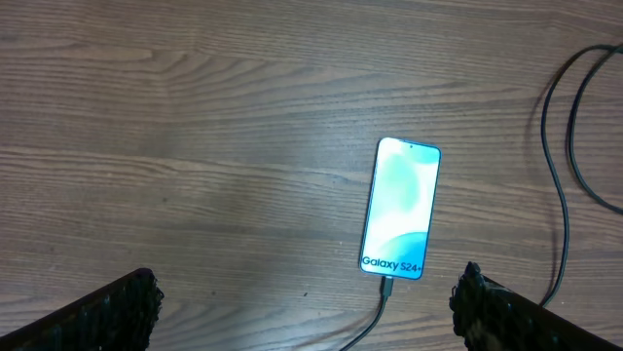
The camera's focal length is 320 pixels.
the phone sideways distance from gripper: 10.2 cm right.
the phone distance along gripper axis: 23.8 cm.
